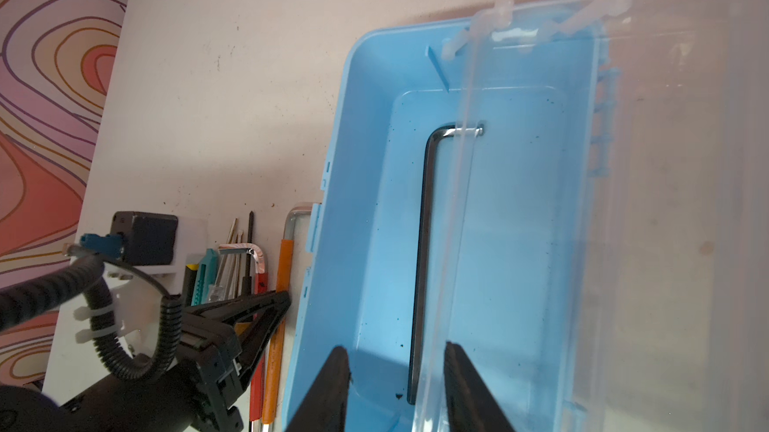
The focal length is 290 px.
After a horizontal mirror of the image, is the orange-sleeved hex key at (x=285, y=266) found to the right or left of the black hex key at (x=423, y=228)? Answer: Right
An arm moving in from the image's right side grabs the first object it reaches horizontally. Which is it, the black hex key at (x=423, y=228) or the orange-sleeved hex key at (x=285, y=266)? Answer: The black hex key
